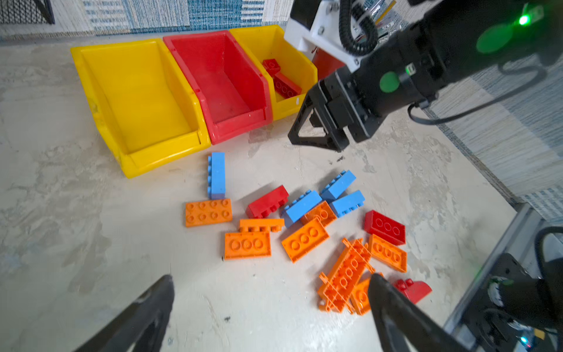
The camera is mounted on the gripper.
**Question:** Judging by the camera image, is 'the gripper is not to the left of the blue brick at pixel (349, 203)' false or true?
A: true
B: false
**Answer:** B

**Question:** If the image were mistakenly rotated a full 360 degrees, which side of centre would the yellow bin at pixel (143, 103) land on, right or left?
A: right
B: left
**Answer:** B

